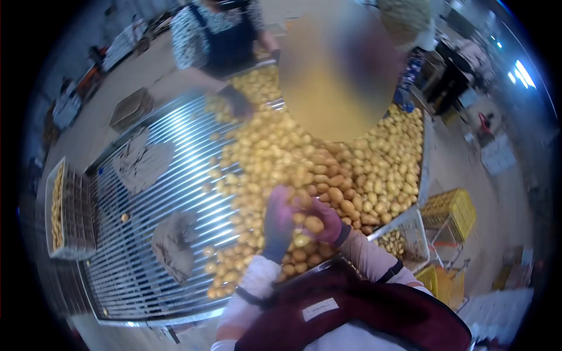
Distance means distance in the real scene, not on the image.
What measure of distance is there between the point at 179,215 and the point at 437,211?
150.9cm

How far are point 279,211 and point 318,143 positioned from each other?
1.197ft

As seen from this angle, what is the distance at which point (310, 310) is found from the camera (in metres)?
0.261

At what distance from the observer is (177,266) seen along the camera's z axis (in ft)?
1.664

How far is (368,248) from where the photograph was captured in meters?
0.388

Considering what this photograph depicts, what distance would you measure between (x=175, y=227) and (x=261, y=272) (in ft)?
1.353

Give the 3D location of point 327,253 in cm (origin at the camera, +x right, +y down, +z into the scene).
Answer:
(11.2, 22.3, 50.9)

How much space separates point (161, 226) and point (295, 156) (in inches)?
23.73

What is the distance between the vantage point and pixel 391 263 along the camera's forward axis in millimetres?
354

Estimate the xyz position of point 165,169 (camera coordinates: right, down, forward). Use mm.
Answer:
(-547, -46, 642)

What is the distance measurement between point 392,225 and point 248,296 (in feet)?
1.685

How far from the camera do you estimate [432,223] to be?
0.960 meters

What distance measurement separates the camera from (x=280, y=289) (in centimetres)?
42.2

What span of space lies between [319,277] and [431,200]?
128.3 cm

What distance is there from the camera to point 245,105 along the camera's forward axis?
0.679 m

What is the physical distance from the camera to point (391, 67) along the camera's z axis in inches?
27.04

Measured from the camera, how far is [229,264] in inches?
20.57

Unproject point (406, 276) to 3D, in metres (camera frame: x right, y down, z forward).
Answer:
(0.260, 0.219, 0.300)
